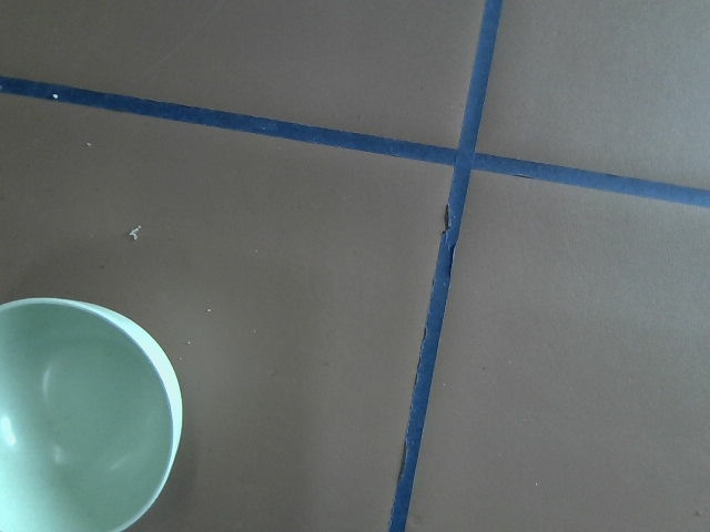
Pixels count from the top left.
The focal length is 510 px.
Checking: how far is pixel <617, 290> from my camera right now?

31.2 cm.

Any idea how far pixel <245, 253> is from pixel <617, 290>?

Best guess: 22.8 cm.

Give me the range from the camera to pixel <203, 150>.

I'd say 31.1 cm.

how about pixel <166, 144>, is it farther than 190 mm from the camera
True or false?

true

